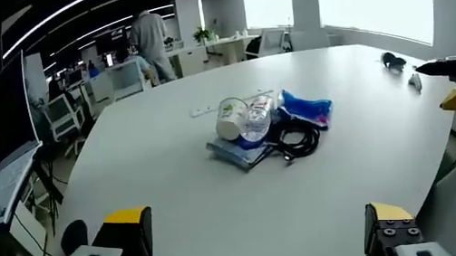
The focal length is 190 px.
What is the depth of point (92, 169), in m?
0.382
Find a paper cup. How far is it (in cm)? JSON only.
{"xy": [232, 109], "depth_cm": 41.5}
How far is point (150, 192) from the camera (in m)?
0.312
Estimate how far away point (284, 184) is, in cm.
30.4
